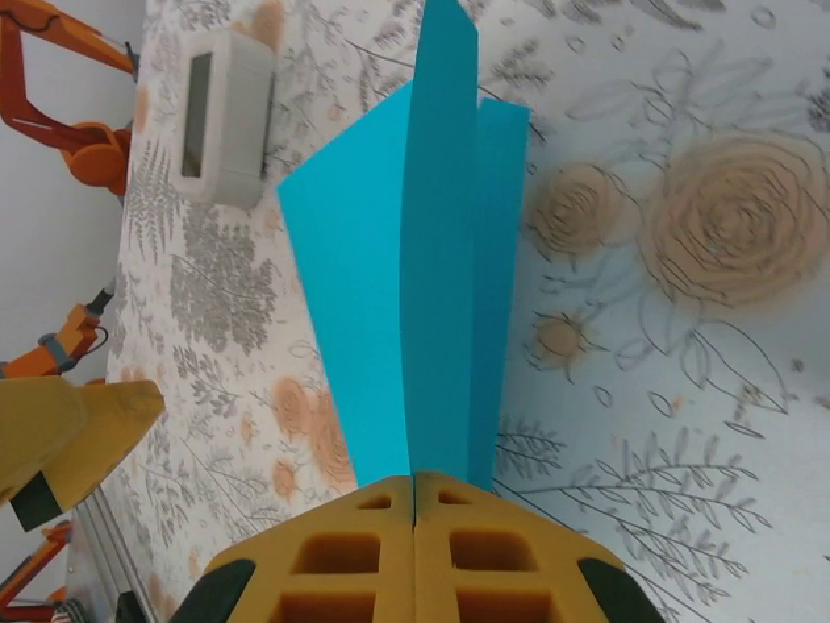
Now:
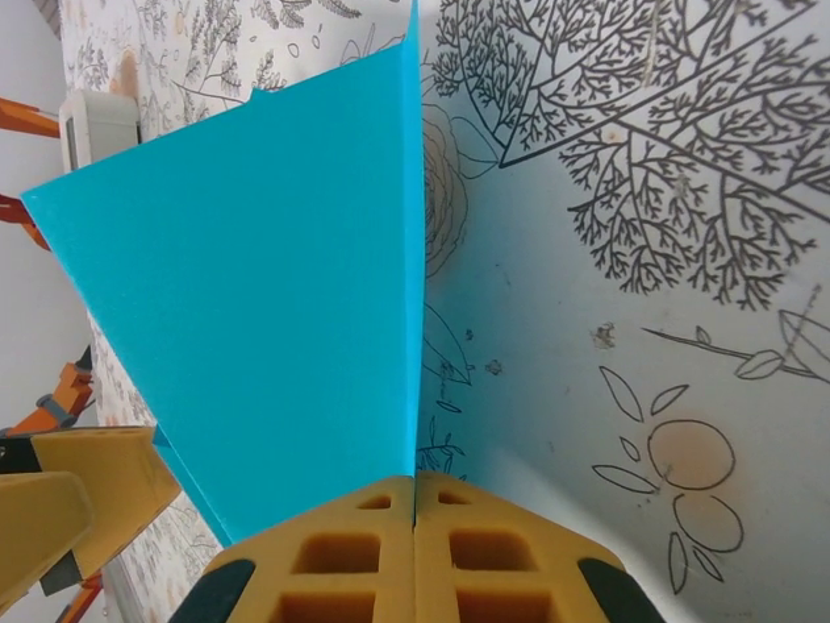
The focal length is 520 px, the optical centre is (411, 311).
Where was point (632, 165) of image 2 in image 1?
out of view
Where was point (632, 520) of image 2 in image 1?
out of view
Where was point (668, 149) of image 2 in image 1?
out of view
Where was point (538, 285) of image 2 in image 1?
out of view
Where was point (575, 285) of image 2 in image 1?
out of view
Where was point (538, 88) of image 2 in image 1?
out of view
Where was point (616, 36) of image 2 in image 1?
out of view
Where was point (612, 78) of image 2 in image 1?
out of view
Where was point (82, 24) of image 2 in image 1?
out of view
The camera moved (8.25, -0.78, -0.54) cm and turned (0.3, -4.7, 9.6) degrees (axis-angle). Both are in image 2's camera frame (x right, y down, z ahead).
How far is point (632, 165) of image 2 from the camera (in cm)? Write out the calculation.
Match in image 1: out of view, so can't triangulate
Depth by eye ~ 8.0 cm
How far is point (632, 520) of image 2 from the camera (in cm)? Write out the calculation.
Match in image 1: out of view, so can't triangulate
Depth by eye ~ 8.7 cm
